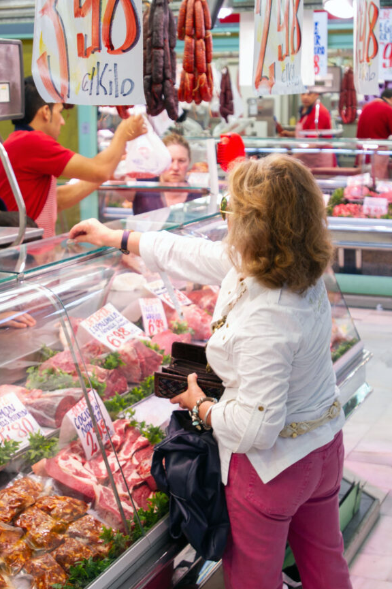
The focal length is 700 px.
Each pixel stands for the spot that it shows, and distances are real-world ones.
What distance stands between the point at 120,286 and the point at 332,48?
12467 millimetres

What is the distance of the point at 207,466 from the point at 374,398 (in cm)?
332

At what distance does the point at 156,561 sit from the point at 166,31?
2.72 metres

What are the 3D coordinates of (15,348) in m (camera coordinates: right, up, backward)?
(-0.62, -0.18, -2.42)

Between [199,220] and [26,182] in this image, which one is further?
[26,182]

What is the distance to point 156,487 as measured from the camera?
7.89 ft

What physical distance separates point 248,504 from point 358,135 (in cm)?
853

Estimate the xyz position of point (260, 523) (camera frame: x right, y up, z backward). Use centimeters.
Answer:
(19, -67, -206)

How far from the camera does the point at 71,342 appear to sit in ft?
7.72

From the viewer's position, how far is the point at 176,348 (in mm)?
2418

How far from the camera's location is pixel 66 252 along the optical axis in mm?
2734

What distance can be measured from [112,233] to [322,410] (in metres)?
1.04

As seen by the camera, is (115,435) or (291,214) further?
(115,435)

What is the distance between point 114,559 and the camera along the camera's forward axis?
2.09 meters

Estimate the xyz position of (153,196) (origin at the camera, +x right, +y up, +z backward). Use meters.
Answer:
(-0.45, 1.04, -7.45)

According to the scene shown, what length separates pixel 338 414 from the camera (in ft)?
7.24

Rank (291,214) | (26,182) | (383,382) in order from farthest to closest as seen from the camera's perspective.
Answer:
1. (383,382)
2. (26,182)
3. (291,214)

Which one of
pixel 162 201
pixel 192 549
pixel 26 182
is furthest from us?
pixel 162 201

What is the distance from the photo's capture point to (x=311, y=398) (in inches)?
81.7

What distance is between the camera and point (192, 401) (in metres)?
2.19

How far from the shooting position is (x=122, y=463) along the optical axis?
8.03 feet

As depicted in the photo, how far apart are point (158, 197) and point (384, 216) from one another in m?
2.39

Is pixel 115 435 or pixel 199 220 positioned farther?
pixel 199 220
